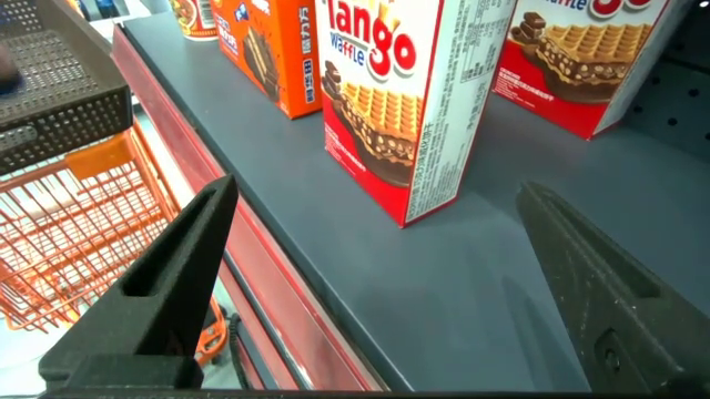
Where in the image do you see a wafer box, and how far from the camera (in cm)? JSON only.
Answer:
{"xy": [401, 100], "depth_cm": 19.7}

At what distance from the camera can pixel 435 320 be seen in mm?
200

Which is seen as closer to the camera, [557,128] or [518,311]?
[518,311]

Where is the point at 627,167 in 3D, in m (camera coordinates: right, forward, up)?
(0.214, 0.284, 0.024)

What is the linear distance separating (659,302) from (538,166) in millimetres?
230

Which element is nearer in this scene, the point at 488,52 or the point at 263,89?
the point at 488,52

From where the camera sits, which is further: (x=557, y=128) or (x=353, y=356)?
(x=557, y=128)

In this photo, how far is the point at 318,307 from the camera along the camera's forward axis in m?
0.199

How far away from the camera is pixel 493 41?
7.29 inches

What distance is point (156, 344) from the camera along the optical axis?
71 millimetres

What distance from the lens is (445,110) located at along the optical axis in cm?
19.9

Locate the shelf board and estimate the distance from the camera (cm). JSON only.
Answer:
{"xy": [332, 276], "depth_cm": 21.8}

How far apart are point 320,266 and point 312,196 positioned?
2.35 inches

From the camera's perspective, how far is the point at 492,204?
10.16 inches

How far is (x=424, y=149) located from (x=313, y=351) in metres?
0.131

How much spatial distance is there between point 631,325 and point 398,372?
0.129 metres

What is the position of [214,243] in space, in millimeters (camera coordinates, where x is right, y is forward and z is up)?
(-40, 104, -13)

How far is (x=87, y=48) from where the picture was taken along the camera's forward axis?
23.81 inches

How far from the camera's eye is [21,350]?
1025 millimetres
